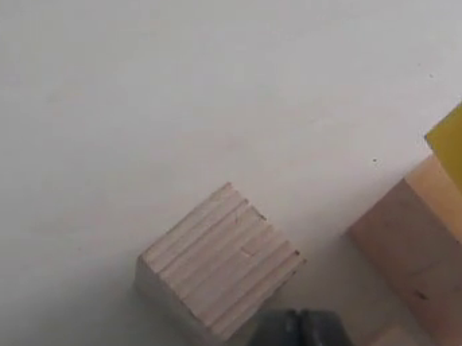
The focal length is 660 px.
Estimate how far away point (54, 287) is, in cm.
29.7
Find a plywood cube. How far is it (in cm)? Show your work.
Pixel: (224, 260)
Opposite edges: (171, 312), (263, 217)
Span in the image = sqrt((263 - 171)^2 + (312 - 217)^2) = 132 px
True span ≈ 5.5 cm
Distance from the camera = focal length * true span / span in the image = 660 * 5.5 / 132 = 27.5 cm
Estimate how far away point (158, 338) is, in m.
0.300
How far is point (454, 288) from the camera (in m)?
0.290
